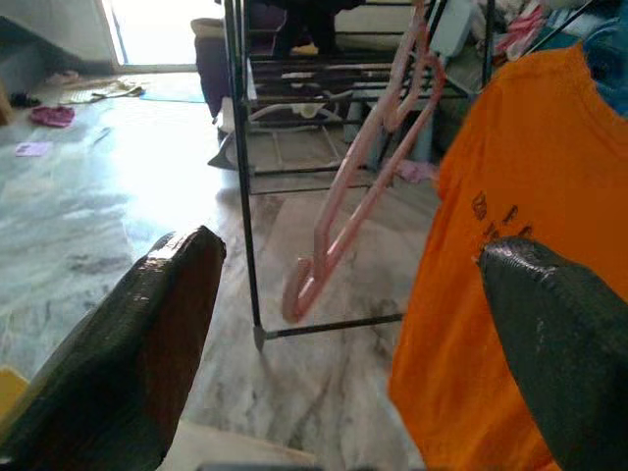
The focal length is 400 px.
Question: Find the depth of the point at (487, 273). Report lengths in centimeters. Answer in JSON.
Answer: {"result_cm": 9.7}

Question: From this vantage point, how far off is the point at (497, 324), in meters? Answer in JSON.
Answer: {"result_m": 0.092}

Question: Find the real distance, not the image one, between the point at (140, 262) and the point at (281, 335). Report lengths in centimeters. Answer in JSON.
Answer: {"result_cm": 91.3}

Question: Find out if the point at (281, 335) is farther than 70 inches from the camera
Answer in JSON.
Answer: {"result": false}

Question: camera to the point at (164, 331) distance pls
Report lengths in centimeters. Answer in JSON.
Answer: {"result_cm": 6.7}

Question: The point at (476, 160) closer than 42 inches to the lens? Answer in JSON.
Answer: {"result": true}

